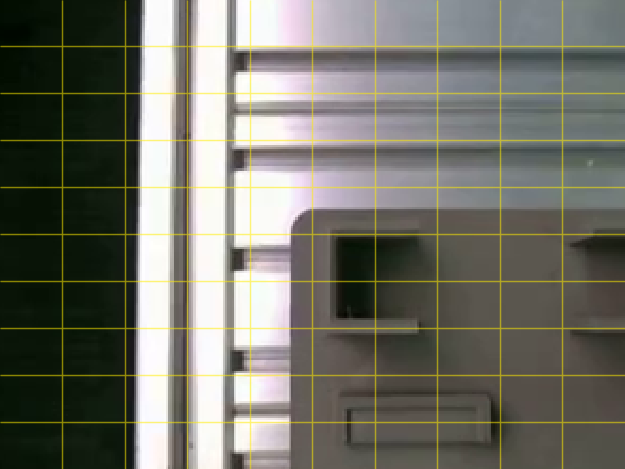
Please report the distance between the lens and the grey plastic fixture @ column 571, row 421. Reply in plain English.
That's 29.9 cm.
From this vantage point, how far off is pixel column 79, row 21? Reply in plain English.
Roughly 123.9 cm.
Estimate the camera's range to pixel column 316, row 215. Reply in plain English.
Estimated at 31.8 cm.
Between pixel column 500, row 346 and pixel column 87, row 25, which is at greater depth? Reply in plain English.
My answer is pixel column 87, row 25.
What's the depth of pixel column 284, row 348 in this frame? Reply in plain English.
About 31.9 cm from the camera.
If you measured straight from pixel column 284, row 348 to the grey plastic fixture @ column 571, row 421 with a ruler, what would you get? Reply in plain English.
11.6 cm or so.
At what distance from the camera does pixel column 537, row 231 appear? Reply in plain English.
That's 30.7 cm.
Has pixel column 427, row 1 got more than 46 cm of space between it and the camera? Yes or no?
no
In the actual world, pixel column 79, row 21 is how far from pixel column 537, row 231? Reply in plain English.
Approximately 107.3 cm.
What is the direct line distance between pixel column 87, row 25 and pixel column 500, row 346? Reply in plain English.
Just about 107.7 cm.
